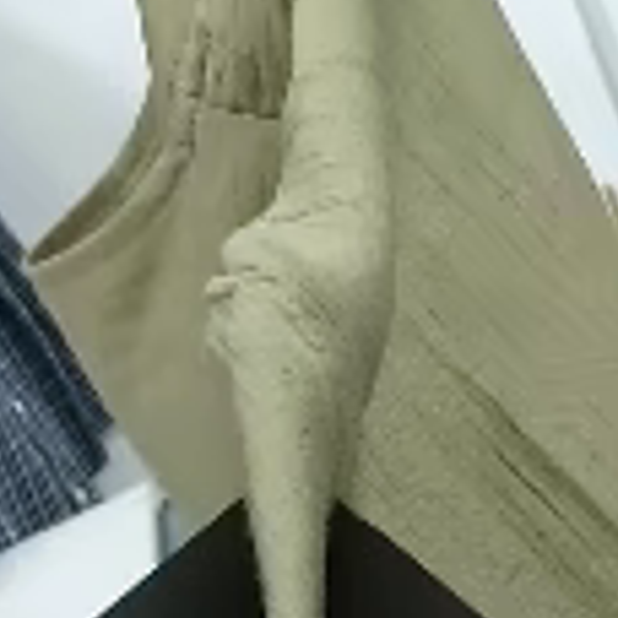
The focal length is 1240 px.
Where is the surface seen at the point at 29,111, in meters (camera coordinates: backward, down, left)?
(-1.105, -0.175, 0.247)

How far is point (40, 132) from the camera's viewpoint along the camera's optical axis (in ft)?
3.646

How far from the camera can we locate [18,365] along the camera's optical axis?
3.774ft

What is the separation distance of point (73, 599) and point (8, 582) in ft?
0.401

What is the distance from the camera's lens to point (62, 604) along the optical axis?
94.9cm

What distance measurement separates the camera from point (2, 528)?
3.654 ft

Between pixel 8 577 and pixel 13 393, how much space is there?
169mm

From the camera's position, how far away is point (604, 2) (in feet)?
3.558

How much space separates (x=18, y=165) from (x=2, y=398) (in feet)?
0.691

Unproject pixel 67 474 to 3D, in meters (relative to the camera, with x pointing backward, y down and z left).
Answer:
(-1.169, 0.157, 0.229)

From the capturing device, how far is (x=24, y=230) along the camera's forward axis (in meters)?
1.135

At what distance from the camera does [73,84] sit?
3.603 feet

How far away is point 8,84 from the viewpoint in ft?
3.603

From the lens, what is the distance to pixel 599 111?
43.78 inches

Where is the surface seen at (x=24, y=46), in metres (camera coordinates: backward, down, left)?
(-1.088, -0.228, 0.247)
